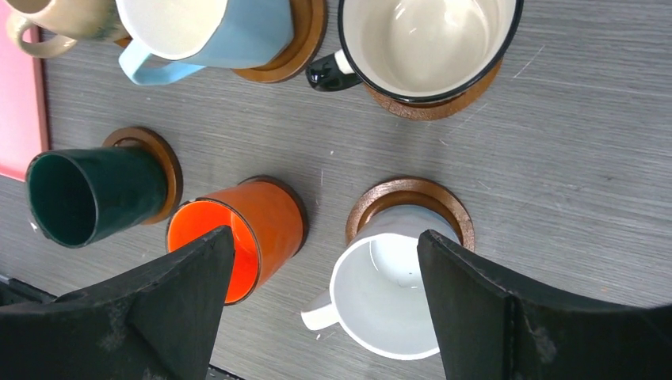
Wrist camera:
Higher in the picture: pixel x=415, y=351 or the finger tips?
The finger tips
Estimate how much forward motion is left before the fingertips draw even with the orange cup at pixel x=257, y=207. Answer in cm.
~8.0 centimeters
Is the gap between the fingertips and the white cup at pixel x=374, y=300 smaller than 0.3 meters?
Yes
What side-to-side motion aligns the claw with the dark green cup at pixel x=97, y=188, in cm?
Left by 19.7 centimeters
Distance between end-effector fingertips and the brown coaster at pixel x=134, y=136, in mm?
~307 millimeters
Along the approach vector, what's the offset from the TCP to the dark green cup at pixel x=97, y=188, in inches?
~4.3 inches
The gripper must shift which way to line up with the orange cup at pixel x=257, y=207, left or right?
Left
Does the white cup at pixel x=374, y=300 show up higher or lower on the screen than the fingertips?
Lower
